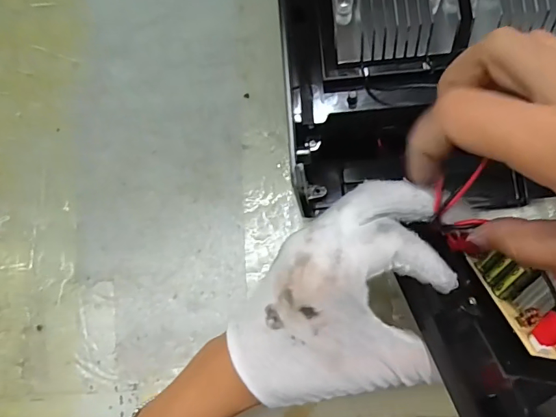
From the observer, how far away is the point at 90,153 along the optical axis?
366 millimetres

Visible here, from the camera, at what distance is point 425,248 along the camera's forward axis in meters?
0.190

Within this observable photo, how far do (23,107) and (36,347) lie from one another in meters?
0.196

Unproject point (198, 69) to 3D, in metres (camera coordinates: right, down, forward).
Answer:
(-0.065, -0.114, 0.369)

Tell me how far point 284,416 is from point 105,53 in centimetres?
32.5

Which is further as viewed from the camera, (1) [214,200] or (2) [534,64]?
(1) [214,200]

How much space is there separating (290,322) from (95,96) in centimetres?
27.9

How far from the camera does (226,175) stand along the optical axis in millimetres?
350

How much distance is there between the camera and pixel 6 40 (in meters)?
0.396

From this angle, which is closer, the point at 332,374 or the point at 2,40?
the point at 332,374

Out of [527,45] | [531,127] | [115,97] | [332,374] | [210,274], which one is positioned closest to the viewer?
[531,127]

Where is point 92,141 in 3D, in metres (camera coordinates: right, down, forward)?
(-0.150, -0.054, 0.367)

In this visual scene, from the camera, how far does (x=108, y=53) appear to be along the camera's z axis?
38.1 centimetres

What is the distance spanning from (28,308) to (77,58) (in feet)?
0.685

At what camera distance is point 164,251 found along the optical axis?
13.56 inches

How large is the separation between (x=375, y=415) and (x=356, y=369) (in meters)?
0.144

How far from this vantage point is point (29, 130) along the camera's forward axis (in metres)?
0.374

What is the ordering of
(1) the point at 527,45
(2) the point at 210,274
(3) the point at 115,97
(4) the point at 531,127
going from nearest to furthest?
(4) the point at 531,127
(1) the point at 527,45
(2) the point at 210,274
(3) the point at 115,97

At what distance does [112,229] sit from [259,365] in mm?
198

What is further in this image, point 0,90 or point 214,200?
point 0,90

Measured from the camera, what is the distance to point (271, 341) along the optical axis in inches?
7.90

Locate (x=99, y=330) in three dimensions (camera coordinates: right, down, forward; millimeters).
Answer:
(-134, 92, 335)

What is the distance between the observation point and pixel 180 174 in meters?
0.355
